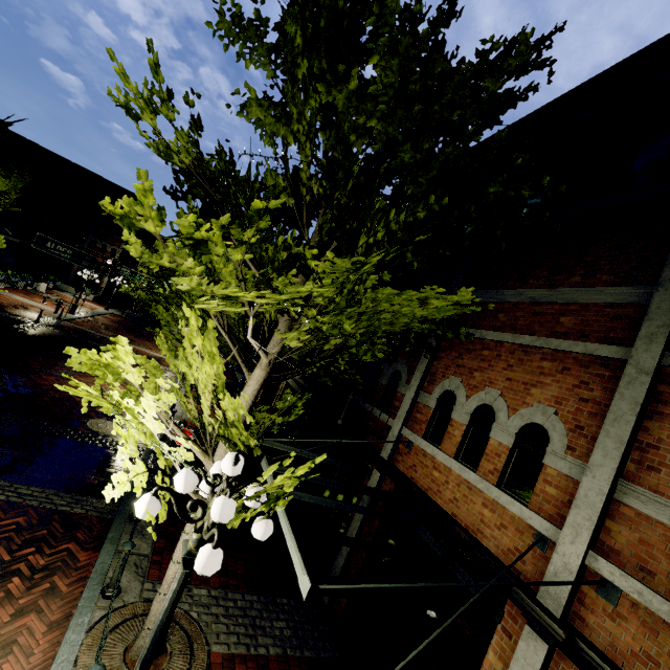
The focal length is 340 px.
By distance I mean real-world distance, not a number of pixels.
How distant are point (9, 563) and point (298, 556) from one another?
17.6ft

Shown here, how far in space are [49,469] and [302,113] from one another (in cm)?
960

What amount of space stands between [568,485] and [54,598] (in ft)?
25.8

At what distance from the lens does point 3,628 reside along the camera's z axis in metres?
4.62

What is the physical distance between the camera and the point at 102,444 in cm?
1002

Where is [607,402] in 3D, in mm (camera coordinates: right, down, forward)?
(3574, 885, 4391)

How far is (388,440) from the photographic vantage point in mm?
7754

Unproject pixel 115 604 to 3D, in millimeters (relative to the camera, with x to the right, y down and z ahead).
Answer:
(-3557, 4372, 5434)

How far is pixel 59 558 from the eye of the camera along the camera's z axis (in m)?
5.95

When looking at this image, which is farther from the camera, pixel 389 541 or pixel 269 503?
pixel 389 541

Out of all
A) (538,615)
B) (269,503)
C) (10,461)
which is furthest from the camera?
(10,461)

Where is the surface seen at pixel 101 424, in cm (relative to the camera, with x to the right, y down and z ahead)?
(-778, 298, 1114)

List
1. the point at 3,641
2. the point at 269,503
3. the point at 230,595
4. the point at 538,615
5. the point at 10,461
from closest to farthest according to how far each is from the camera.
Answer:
the point at 269,503
the point at 538,615
the point at 3,641
the point at 230,595
the point at 10,461

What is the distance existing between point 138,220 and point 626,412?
6.43 meters

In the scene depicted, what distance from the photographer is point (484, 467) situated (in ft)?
18.2

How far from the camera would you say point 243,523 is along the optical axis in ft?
29.5

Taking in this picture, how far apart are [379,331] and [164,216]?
338 centimetres

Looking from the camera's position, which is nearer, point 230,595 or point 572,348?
point 572,348

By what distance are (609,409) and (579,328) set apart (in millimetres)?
1407

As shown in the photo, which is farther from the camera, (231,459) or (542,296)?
(542,296)

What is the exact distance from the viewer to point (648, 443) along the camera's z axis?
12.7ft

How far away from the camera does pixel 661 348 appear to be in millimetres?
3998

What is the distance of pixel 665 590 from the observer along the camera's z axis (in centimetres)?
332
